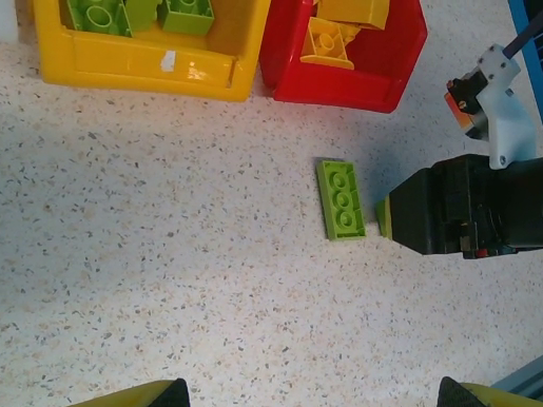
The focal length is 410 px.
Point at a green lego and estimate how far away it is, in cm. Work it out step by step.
Pixel: (345, 224)
Edge pixels: (334, 161), (347, 238)
Apparent size = sqrt((347 - 334)^2 + (238 - 161)^2) = 78 px
Physical size: about 6.4 cm
Depth = focal length * physical size / apparent size = 410 * 6.4 / 78 = 33.6 cm
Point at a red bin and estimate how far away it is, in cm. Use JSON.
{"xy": [385, 55], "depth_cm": 34.4}
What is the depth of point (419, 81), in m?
0.436
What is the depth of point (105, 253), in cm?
23.8
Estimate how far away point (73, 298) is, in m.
0.224
